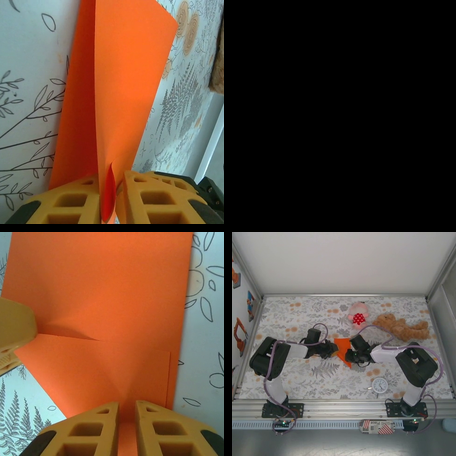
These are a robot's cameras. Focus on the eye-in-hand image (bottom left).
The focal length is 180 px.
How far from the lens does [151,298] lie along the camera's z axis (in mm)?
80

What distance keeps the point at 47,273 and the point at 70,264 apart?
1.6 centimetres

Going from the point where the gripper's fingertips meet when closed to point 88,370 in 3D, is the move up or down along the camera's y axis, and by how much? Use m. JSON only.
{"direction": "up", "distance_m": 0.021}

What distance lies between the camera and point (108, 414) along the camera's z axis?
77mm

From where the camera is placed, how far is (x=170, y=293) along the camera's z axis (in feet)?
0.251

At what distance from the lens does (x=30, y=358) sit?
105 mm

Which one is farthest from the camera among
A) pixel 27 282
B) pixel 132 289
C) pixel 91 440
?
pixel 27 282

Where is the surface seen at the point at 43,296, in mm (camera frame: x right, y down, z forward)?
(-38, -26, 106)

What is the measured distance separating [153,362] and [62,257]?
7.3cm

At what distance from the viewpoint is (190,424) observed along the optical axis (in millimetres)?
66

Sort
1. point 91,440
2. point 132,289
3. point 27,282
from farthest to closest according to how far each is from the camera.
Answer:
point 27,282, point 132,289, point 91,440

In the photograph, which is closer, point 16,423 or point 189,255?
point 189,255

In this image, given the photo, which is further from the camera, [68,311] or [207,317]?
[68,311]

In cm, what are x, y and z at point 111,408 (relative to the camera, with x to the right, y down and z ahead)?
(0.0, 2.9, 8.2)

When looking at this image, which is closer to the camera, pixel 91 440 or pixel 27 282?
pixel 91 440

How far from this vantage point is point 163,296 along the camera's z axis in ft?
0.256

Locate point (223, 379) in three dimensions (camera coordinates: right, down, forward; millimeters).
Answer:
(45, 14, 71)

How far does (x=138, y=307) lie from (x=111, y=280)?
0.062ft

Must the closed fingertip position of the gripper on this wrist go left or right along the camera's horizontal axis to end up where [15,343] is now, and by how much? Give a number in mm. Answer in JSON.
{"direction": "left", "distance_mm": 50}

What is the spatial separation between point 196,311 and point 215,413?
44 mm

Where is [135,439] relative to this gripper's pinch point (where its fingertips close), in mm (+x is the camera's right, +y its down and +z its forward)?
(4, 16, 1)

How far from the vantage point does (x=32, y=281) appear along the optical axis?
4.30 inches

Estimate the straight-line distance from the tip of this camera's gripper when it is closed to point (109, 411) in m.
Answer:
0.016

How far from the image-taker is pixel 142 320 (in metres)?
0.083

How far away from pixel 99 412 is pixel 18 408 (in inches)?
4.15

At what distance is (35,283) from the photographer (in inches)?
4.26

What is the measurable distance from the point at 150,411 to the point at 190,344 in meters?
0.034
